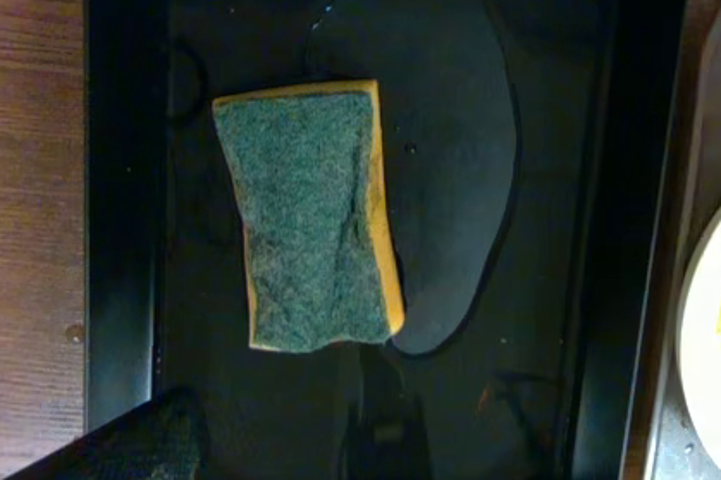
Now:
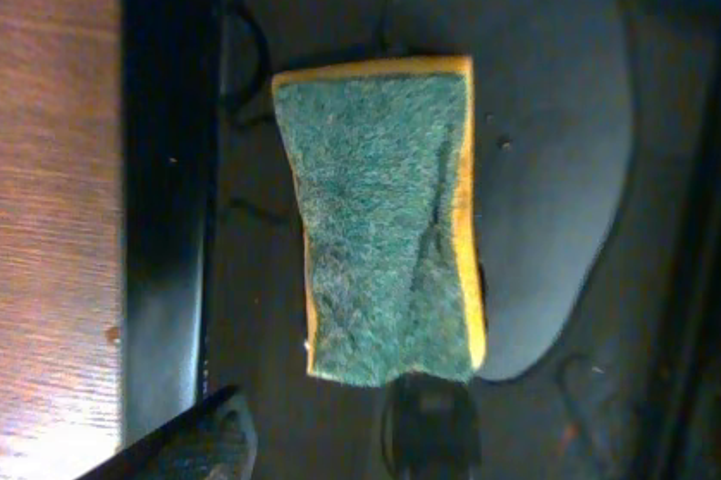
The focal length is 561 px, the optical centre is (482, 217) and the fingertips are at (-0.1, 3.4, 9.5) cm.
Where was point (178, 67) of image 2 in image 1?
[132, 93]
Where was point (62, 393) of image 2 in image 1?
[24, 389]
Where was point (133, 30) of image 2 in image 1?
[97, 62]
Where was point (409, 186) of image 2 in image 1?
[329, 183]
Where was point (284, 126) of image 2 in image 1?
[223, 138]
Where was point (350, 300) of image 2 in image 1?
[283, 279]
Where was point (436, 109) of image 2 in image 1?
[347, 119]
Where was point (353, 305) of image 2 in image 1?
[286, 283]
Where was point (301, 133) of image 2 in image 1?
[238, 143]
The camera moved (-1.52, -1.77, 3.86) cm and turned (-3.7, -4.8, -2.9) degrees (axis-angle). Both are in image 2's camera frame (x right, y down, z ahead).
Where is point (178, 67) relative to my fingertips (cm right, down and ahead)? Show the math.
In image 1: (132, 93)
Lens distortion: small
Without the rotation = (132, 93) rotated by (3.7, 4.8, 2.9) degrees = (196, 45)
Disparity in y = 45 - 67 = -22 px
Pixels from centre = 45 - 217 = -172 px
Depth = (focal length × move down - pixels from centre × move ahead) / disparity = (561 × (-1.77) - (-172) × 3.86) / (-22) = (-992.97 - (-663.92)) / (-22) = -329.05 / (-22) = 15.0 cm
Right of the camera = (x - centre x) × depth / focal length = (178 - 482) × 15.0 / 561 = -8.1 cm
Down from the camera = (y - centre y) × depth / focal length = (67 - 217) × 15.0 / 561 = -4.0 cm
From the fingertips = (right, down, depth) - fingertips = (-8.1, -4.0, 15.0) - (-0.1, 3.4, 9.5) = (-8.0, -7.4, 5.5) cm
Between the fingers? no
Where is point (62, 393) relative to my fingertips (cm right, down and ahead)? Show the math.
In image 1: (24, 389)
Lens distortion: small
Without the rotation = (24, 389) rotated by (3.7, 4.8, 2.9) degrees = (97, 321)
Disparity in y = 321 - 393 = -72 px
Pixels from centre = 321 - 217 = 104 px
Depth = (focal length × move down - pixels from centre × move ahead) / disparity = (561 × (-1.77) - 104 × 3.86) / (-72) = (-992.97 - 401.44) / (-72) = -1394.41 / (-72) = 19.4 cm
Right of the camera ≈ -14.8 cm
Down from the camera ≈ 6.1 cm
From the fingertips = (right, down, depth) - fingertips = (-14.8, 6.1, 19.4) - (-0.1, 3.4, 9.5) = (-14.7, 2.7, 9.9) cm
Between the fingers? no
